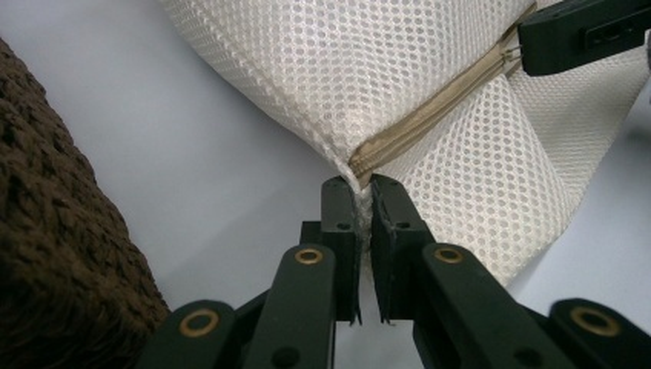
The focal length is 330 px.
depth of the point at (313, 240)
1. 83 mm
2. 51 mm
1. 83 mm
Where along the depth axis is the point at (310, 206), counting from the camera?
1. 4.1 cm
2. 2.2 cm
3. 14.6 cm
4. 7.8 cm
3. 14.6 cm
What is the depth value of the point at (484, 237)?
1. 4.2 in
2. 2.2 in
1. 4.2 in
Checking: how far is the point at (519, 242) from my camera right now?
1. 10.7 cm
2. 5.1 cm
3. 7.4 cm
1. 10.7 cm
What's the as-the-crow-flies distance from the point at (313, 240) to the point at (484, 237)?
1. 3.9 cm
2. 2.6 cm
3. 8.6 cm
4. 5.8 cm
4. 5.8 cm
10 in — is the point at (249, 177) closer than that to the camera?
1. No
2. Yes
2. Yes
